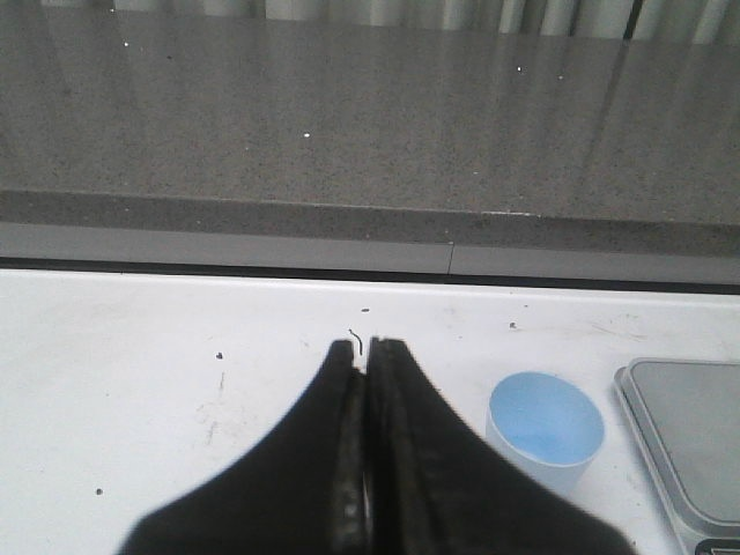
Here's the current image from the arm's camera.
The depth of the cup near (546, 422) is 423 mm.
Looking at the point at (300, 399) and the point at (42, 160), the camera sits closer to the point at (300, 399).
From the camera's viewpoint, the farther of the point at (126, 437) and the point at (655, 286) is the point at (655, 286).
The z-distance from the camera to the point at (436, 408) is 90 mm.
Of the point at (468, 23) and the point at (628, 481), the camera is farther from the point at (468, 23).
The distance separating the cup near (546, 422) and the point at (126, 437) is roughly 319 mm.
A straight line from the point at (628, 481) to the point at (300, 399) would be 422 mm long.
